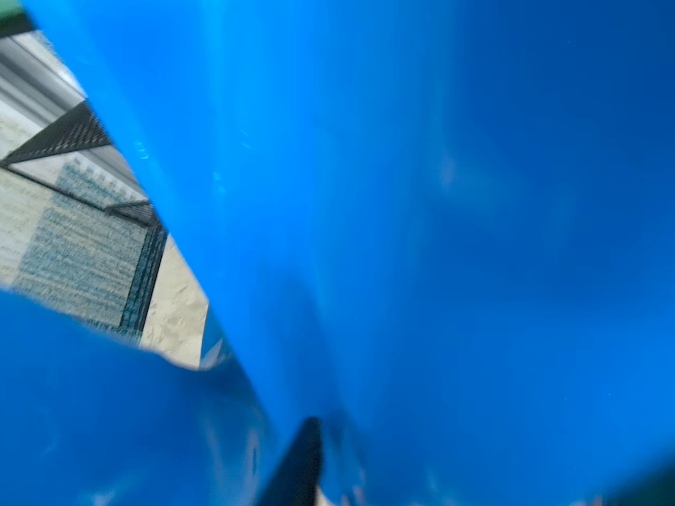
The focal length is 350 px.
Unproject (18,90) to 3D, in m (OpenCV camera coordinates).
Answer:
(-0.265, -0.130, 0.321)

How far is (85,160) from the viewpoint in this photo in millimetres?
389

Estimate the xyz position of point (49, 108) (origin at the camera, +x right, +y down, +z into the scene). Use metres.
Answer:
(-0.253, -0.121, 0.337)

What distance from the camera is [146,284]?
0.443 meters

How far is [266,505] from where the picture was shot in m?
0.068

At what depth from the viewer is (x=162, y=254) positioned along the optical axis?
42.7 centimetres

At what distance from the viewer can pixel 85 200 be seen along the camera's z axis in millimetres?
389

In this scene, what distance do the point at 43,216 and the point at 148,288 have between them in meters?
0.123

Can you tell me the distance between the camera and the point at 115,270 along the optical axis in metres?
0.418

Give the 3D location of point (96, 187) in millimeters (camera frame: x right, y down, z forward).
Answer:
(-250, -66, 400)

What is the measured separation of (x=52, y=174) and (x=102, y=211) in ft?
0.181

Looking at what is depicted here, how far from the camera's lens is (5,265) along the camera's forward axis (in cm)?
32.7

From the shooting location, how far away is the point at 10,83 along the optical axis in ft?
1.038

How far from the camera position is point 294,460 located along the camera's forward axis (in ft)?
0.259
